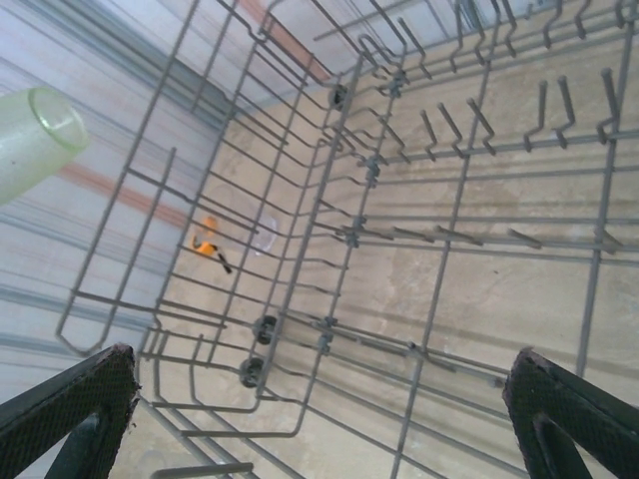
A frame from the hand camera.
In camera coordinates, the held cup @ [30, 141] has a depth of 307 mm.
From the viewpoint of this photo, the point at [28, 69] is 637 mm away.
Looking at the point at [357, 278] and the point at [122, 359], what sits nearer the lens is the point at [122, 359].
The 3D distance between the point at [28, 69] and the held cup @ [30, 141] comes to 457 mm.
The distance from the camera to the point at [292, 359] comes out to 456 mm.
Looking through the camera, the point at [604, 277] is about 283 mm away.
